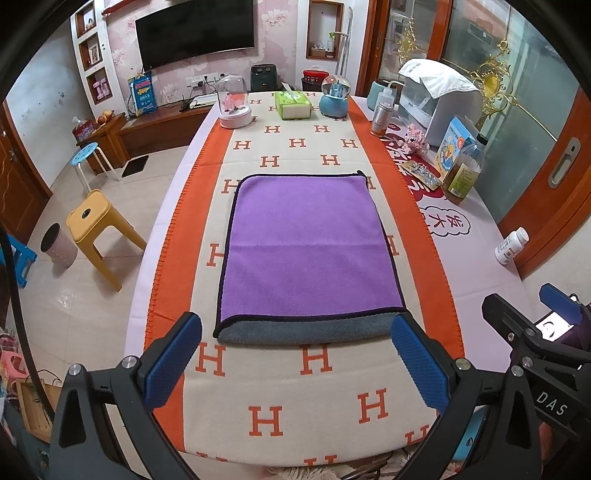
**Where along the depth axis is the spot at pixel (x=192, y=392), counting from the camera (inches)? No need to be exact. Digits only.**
10

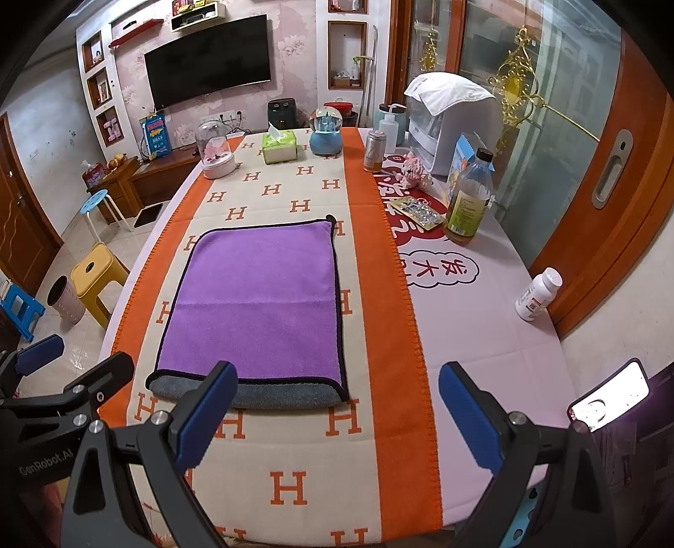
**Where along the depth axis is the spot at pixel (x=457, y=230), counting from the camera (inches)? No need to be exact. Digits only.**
18

